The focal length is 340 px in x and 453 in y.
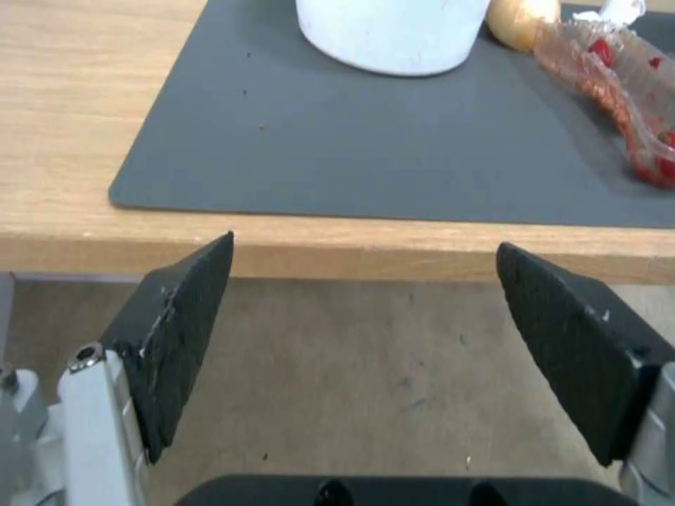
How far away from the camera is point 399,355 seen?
1.013 metres

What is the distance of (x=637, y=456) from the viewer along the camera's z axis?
75 mm

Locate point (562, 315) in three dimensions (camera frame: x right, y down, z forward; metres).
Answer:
(0.063, 0.013, 0.094)

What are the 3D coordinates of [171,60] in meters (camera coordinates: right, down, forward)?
(-0.151, -0.132, 0.312)

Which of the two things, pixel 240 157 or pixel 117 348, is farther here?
pixel 240 157

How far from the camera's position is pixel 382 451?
2.796ft

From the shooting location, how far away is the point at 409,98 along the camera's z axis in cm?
30.2

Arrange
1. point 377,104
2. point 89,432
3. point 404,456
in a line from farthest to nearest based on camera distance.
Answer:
point 404,456, point 377,104, point 89,432

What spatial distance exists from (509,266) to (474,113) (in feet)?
0.690

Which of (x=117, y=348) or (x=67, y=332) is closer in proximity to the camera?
(x=117, y=348)

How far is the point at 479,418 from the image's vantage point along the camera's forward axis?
0.919m

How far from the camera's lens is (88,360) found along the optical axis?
0.074m

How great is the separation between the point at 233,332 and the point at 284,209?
2.847 ft

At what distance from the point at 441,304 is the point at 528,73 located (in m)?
0.841

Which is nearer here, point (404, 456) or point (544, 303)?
point (544, 303)

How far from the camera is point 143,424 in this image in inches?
3.05

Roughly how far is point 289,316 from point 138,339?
1.001 m

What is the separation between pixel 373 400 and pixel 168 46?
0.792 metres

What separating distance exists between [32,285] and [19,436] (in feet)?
4.334

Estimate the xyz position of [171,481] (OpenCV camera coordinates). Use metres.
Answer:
(-0.377, 0.392, 0.775)

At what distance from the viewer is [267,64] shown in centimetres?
31.8

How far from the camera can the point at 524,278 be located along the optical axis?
110 mm

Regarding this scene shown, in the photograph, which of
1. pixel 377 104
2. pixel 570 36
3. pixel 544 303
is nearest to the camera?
pixel 544 303
